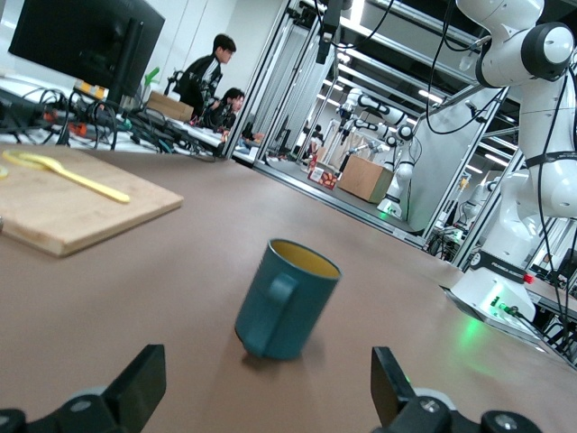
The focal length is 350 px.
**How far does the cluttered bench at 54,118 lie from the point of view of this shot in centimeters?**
78.3 cm

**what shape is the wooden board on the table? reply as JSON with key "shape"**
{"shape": "rectangular"}

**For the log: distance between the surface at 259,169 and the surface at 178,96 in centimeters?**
128.4 cm

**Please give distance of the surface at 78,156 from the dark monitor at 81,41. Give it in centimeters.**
54.3 cm

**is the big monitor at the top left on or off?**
We only see its dark back, so the photo doesn't show whether it's on.

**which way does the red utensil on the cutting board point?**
The utensil there is yellow, not red; its handle points right, toward the board's edge.

